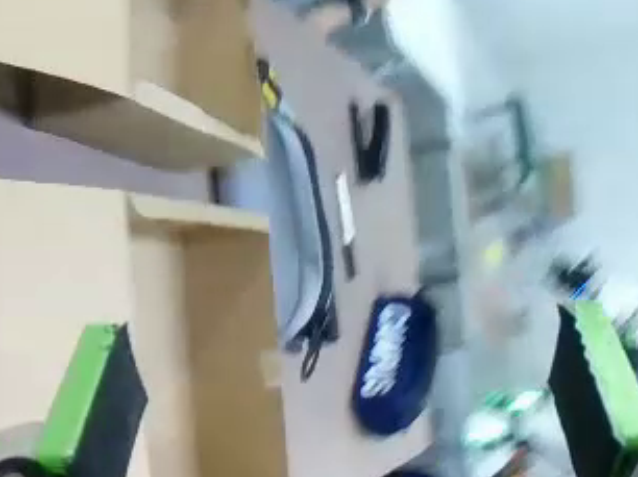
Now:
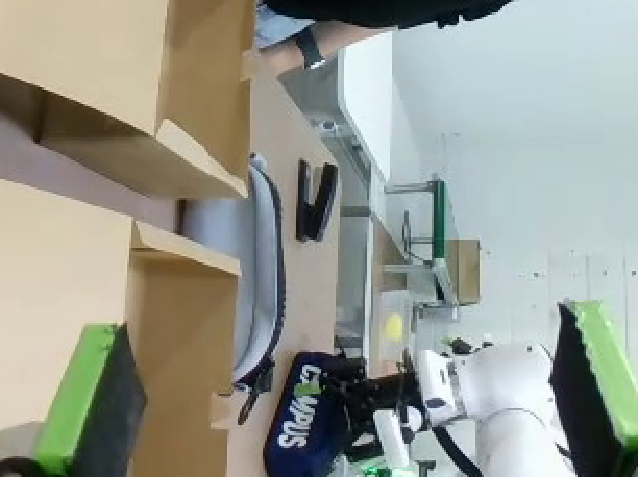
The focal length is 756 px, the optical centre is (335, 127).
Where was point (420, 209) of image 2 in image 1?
[506, 131]
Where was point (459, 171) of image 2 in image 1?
[541, 86]
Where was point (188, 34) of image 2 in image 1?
[186, 1]
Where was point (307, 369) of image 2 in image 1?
[389, 311]
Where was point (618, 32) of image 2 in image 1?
out of view
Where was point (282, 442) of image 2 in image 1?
[366, 389]
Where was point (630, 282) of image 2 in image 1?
out of view
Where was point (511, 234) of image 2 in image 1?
[601, 143]
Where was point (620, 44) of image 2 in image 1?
out of view
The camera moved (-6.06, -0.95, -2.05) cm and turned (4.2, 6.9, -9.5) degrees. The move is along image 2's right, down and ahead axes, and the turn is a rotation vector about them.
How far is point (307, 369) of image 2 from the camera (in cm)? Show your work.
Match in image 1: (389, 311)
Lens distortion: too large to triangulate
Depth by eye ≈ 97.2 cm
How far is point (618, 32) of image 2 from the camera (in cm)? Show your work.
Match in image 1: out of view, so can't triangulate
Depth by eye ≈ 307.1 cm
